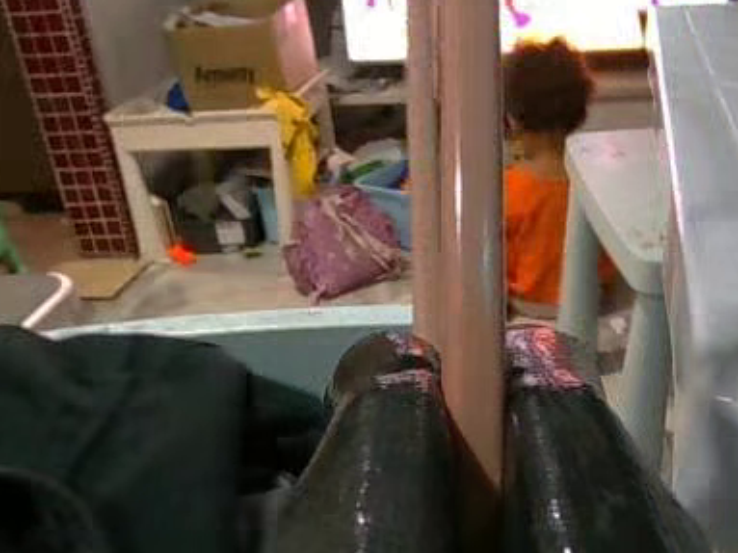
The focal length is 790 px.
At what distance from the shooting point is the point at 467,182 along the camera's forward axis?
80mm

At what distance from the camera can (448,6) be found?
85 millimetres

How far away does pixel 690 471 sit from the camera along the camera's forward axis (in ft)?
0.676

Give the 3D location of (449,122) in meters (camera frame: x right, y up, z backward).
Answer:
(0.009, 0.016, -0.083)

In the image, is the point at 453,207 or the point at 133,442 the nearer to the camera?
the point at 453,207

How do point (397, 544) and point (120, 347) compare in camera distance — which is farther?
point (120, 347)

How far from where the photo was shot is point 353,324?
453 mm

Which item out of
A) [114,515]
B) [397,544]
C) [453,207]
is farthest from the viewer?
[114,515]

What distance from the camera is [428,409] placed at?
72 millimetres

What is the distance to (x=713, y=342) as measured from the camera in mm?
214

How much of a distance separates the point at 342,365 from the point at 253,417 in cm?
28.0

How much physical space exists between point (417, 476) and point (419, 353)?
0.023 m

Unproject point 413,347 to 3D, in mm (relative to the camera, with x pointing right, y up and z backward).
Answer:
(5, -8, -87)

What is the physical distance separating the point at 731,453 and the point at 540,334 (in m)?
0.138

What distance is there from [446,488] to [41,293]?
3.569 ft

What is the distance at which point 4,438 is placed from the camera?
0.304 meters

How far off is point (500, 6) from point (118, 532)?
23.5cm

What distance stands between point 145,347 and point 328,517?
1.079 feet

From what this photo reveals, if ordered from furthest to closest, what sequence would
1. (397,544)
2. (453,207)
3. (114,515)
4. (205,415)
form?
(205,415) > (114,515) > (453,207) > (397,544)

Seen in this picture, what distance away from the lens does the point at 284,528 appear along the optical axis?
6.6 centimetres

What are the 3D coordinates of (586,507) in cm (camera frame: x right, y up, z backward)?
(1.7, -1.8, -6.0)

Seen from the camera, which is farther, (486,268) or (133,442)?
(133,442)

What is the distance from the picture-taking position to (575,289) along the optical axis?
1.355 m
